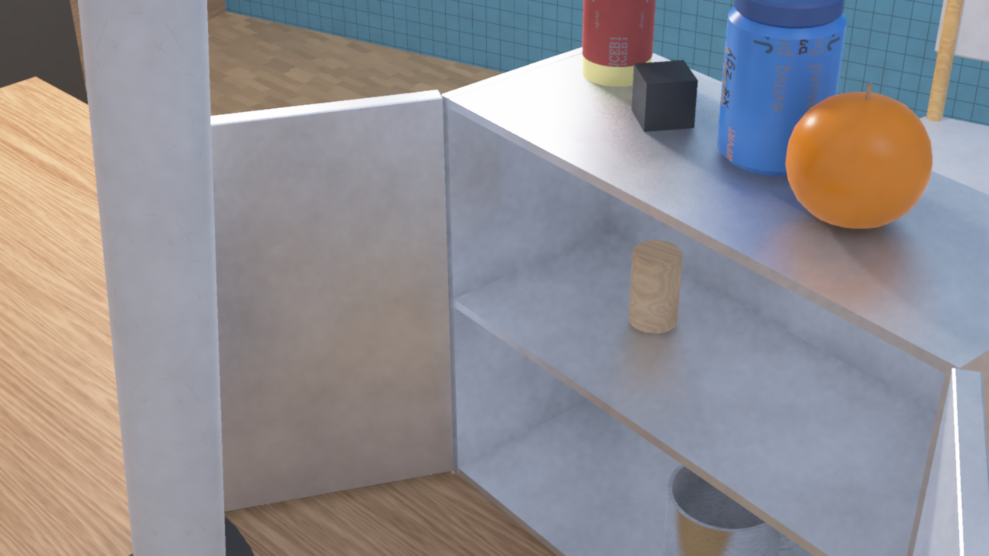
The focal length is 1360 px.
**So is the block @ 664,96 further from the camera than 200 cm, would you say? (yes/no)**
no

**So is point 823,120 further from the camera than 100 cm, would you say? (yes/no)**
no

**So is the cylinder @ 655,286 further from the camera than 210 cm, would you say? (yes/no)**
no

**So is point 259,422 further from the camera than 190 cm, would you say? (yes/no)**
no

